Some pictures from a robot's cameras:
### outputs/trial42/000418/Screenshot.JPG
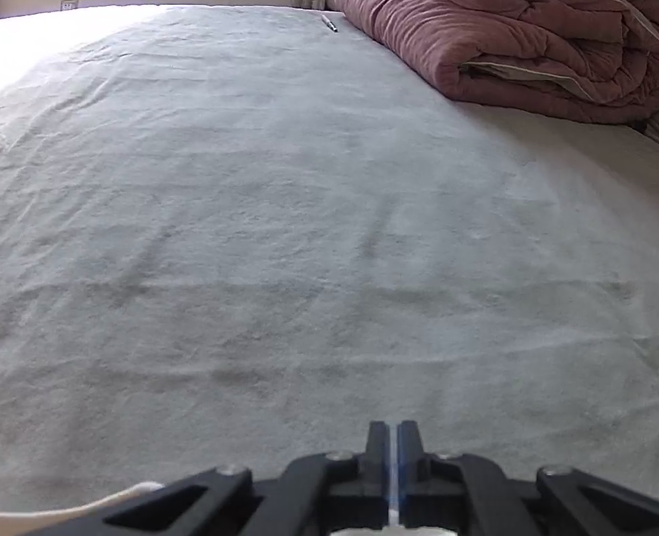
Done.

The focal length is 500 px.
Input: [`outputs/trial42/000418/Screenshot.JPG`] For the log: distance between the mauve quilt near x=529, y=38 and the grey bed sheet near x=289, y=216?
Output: About 0.550 m apart.
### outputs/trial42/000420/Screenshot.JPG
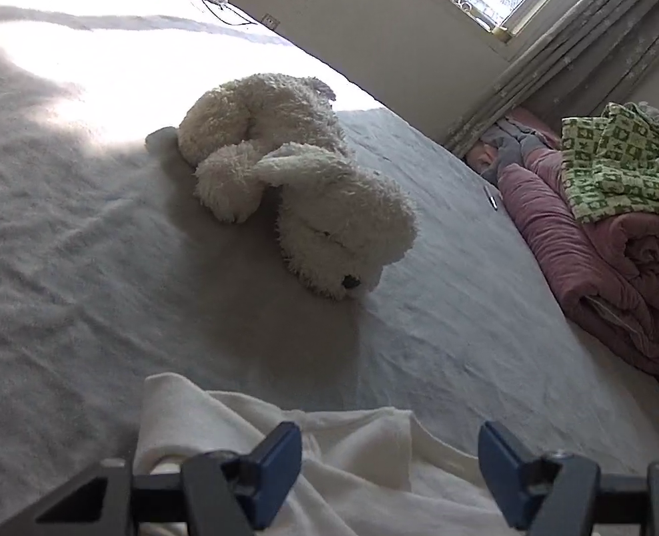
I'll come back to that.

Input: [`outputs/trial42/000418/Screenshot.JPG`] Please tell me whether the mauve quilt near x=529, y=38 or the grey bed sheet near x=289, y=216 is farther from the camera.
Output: the mauve quilt
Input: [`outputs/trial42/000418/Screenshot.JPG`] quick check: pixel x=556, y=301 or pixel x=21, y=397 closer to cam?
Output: The nearer one is pixel x=21, y=397.
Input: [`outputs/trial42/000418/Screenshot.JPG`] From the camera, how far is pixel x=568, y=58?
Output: 0.692 m, roughly.
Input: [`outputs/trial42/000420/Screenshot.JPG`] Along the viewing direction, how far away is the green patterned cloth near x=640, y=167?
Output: Depth: 1.050 m.
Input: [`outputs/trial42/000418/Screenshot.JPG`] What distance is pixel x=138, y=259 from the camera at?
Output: Approximately 0.294 m.
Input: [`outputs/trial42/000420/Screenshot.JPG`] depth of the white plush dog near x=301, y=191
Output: Close to 0.426 m.
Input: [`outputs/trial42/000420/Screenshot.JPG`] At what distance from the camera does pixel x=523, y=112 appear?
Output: 2.171 m.
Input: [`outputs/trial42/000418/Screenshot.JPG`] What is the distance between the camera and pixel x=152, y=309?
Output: Its depth is about 0.264 m.
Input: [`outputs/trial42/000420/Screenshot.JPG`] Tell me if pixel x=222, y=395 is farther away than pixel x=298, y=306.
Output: No
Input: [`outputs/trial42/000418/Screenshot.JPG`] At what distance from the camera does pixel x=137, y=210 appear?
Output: 0.337 m, roughly.
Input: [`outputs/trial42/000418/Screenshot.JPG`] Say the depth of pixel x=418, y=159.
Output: Maybe 0.470 m.
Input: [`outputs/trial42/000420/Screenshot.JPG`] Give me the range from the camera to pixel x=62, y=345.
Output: Looks like 0.244 m.
